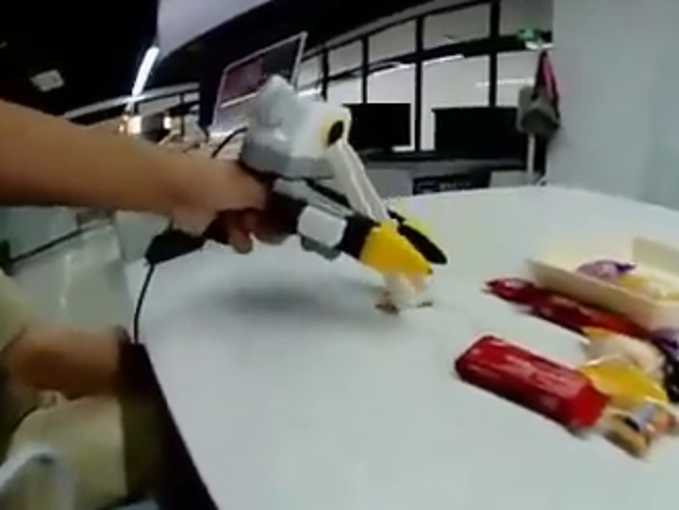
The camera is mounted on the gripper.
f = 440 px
- distance from camera to point (168,242) in meters? Digits only.
= 0.609
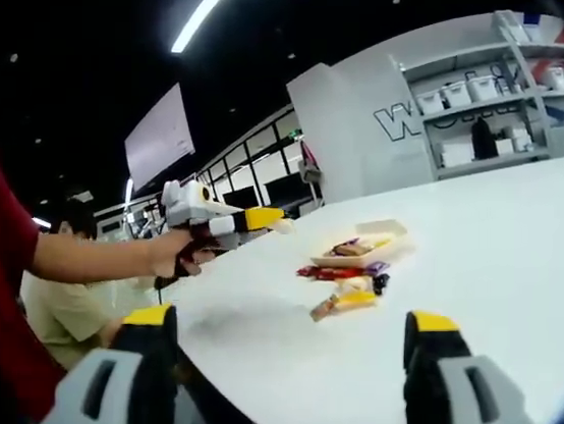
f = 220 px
- distance from camera to point (254,323) in meters? Digits only.
= 0.277
